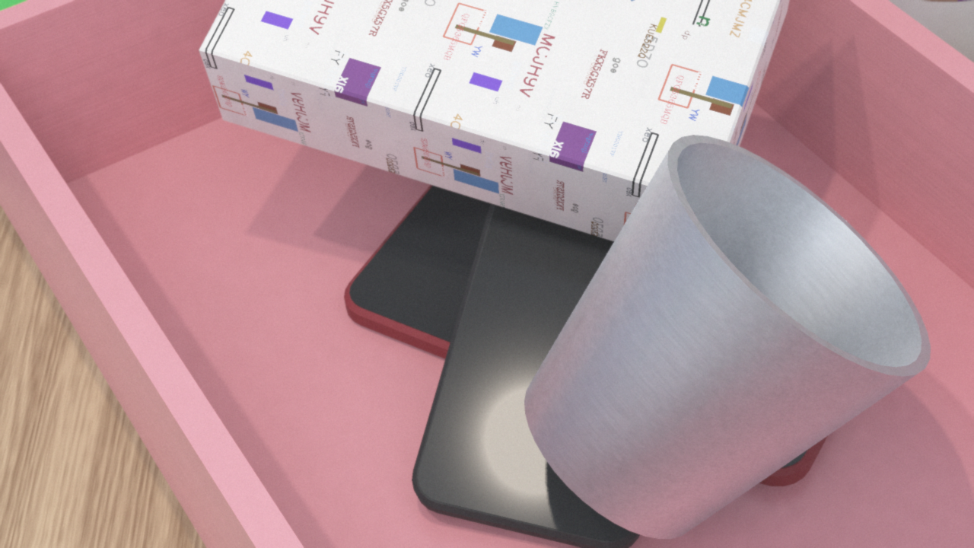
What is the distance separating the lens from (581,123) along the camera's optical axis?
1.535 feet

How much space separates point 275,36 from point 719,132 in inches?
5.22

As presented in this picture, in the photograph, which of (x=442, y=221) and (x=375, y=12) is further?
(x=442, y=221)

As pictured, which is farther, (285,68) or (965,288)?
(965,288)

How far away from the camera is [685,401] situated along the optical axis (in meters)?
0.40

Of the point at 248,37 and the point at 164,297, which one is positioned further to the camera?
the point at 164,297

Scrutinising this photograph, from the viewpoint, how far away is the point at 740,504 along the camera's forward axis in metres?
0.48

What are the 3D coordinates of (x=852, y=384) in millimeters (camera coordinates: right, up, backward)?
(86, -26, -391)

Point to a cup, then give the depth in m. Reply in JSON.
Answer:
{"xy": [710, 350], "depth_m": 0.391}

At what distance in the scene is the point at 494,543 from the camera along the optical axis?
47.7cm

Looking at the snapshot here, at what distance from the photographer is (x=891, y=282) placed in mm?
441

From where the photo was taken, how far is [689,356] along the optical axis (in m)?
0.39

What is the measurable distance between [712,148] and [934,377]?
12.6 centimetres

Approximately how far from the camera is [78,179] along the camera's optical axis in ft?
1.96

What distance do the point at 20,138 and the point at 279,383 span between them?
0.11 metres

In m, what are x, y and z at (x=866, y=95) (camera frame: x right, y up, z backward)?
(0.124, 0.058, -0.540)

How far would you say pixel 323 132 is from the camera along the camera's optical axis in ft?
1.65

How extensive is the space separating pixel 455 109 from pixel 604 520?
0.408 ft
